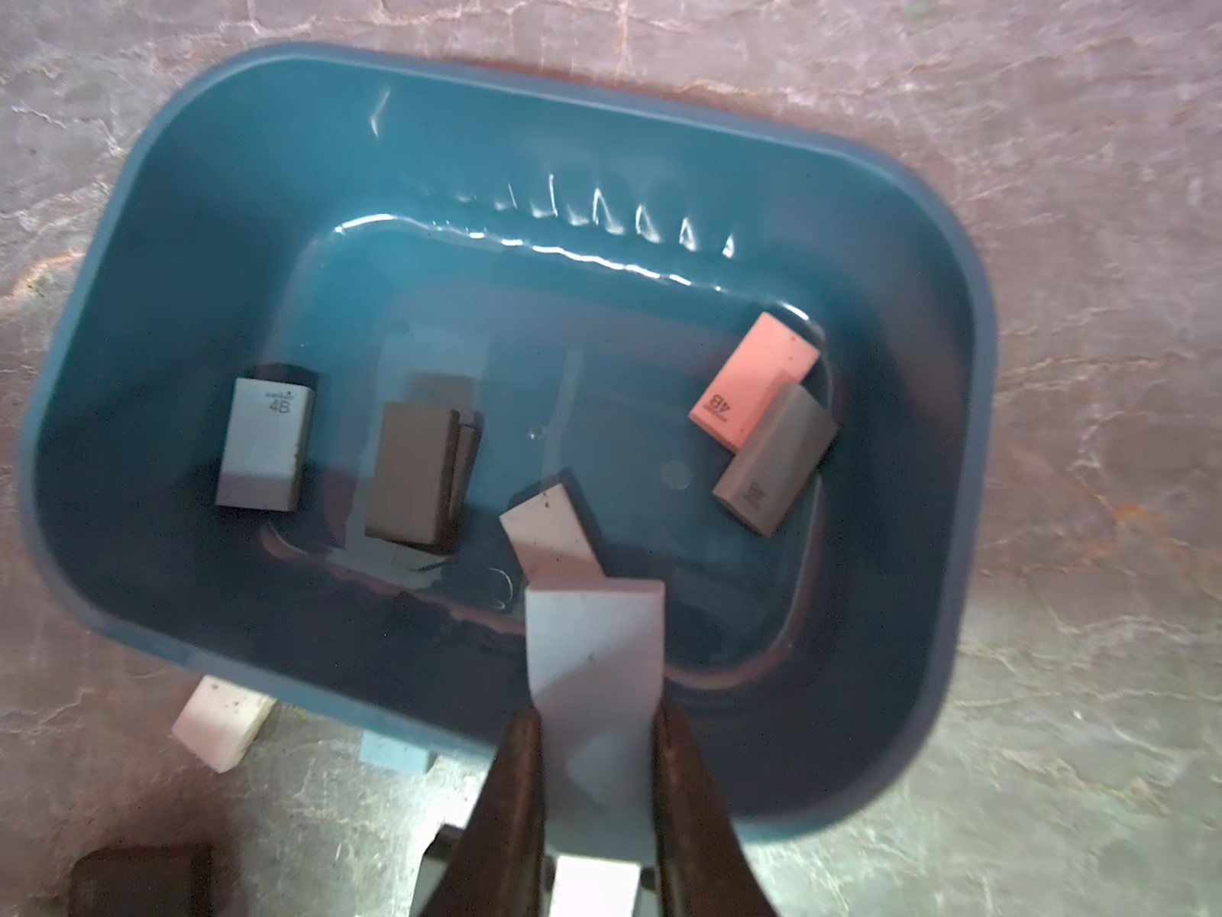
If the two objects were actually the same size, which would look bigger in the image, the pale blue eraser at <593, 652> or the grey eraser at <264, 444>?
the pale blue eraser

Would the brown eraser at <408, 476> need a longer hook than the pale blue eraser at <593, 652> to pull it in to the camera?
yes

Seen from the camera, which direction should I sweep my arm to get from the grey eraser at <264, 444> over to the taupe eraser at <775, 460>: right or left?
right

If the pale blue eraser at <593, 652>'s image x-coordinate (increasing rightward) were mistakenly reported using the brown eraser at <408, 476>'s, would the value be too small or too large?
too small

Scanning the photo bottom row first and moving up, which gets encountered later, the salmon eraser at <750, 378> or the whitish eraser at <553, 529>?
the salmon eraser

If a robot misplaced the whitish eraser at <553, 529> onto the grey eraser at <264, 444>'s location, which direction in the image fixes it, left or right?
right

